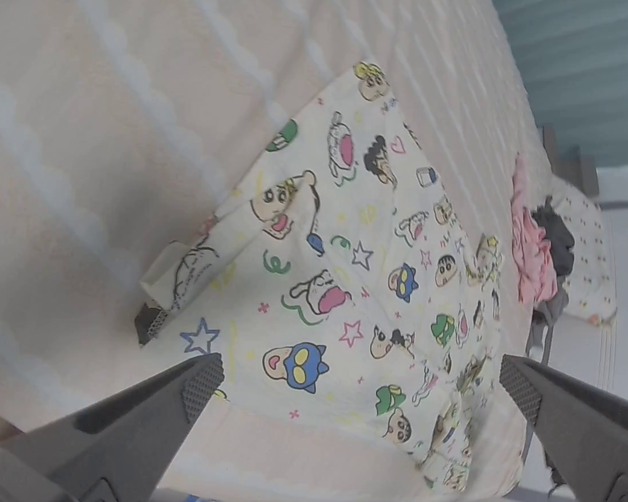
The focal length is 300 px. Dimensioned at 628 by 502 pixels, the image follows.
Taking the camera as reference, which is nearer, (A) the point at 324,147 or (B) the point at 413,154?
(A) the point at 324,147

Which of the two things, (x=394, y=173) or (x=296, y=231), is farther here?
(x=394, y=173)

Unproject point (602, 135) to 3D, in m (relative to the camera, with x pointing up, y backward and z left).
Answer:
(0.626, -1.104, -1.622)

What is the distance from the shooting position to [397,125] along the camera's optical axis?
1.009 ft

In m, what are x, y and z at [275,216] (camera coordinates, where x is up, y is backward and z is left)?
(0.024, -0.209, 0.027)

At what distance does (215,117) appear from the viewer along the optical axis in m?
0.186

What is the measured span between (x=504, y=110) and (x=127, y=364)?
92.6 cm

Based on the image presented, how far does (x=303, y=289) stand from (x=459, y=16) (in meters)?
0.692

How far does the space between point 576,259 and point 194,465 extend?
4.494 ft

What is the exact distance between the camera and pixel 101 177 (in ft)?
0.479

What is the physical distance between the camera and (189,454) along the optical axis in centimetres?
18.0

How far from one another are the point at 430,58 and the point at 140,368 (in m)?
0.512

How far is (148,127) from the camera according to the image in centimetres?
16.0

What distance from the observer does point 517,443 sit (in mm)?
750

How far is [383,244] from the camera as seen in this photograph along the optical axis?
0.289m

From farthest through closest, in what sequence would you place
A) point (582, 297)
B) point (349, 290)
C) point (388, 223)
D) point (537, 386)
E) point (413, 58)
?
point (582, 297), point (413, 58), point (388, 223), point (349, 290), point (537, 386)

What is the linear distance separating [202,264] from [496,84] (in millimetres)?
842

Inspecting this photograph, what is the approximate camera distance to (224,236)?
6.86 inches

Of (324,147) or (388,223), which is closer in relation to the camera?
(324,147)

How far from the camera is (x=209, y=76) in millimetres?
180

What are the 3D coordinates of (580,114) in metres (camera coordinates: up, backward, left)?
(0.720, -1.091, -1.432)

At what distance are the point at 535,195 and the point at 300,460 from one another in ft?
3.471

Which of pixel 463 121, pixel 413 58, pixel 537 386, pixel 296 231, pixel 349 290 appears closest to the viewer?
pixel 537 386
